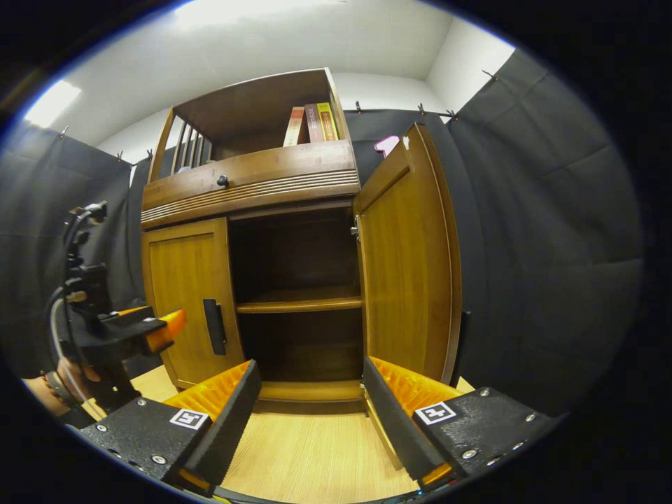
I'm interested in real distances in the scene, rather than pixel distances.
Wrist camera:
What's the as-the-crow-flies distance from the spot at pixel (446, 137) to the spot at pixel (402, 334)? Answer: Somewhere around 1.22 m.
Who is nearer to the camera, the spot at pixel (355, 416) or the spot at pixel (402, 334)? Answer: The closer one is the spot at pixel (402, 334).
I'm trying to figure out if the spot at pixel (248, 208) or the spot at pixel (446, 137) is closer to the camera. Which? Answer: It looks like the spot at pixel (248, 208) is nearer.
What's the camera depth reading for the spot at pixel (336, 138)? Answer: Its depth is about 0.59 m.
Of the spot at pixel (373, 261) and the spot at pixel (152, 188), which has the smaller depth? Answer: The spot at pixel (373, 261) is nearer the lens.
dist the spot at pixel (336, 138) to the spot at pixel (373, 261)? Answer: About 0.47 m apart.
